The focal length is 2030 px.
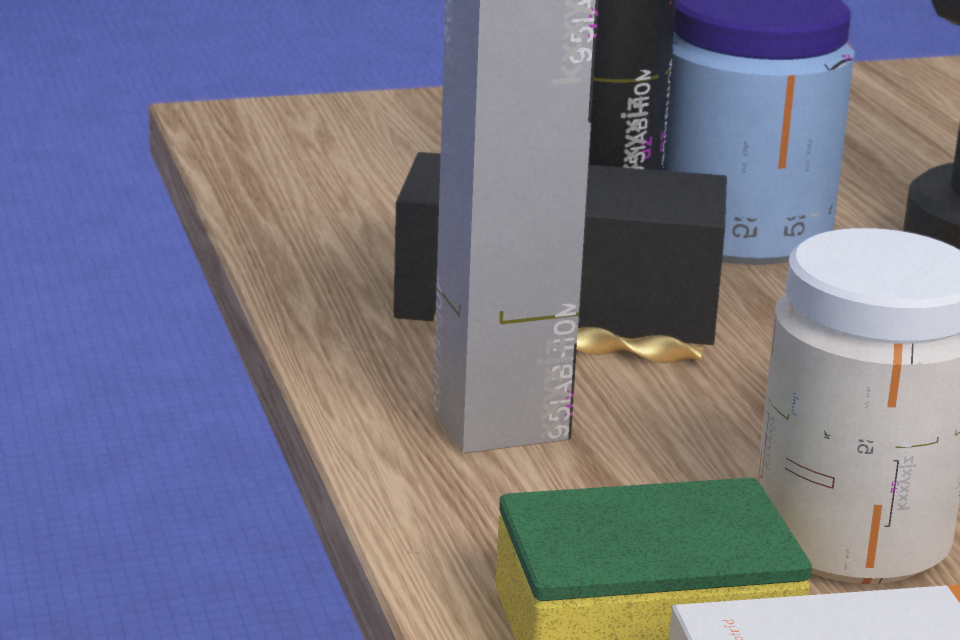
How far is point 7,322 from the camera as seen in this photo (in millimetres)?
2437

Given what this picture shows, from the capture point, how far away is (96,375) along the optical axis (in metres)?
2.317

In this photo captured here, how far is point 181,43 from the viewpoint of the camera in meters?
3.477

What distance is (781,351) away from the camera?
0.653 meters

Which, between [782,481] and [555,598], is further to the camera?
[782,481]

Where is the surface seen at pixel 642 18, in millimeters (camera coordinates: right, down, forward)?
(68, -127, 853)

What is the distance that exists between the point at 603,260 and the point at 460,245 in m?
0.120

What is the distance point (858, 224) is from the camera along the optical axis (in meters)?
0.959

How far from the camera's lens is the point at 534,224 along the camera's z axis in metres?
0.709

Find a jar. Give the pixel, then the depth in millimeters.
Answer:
[762,115], 874 millimeters

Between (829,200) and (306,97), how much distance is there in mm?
321

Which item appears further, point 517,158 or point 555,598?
point 517,158

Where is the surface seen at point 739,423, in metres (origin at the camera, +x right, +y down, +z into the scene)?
(0.098, 0.039, 0.769)

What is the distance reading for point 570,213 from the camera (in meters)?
0.712

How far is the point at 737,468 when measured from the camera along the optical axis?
0.737 meters

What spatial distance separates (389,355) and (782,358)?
0.208 metres

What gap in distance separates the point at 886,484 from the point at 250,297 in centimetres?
31.7

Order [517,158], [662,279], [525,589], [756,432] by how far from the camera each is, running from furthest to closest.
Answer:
1. [662,279]
2. [756,432]
3. [517,158]
4. [525,589]
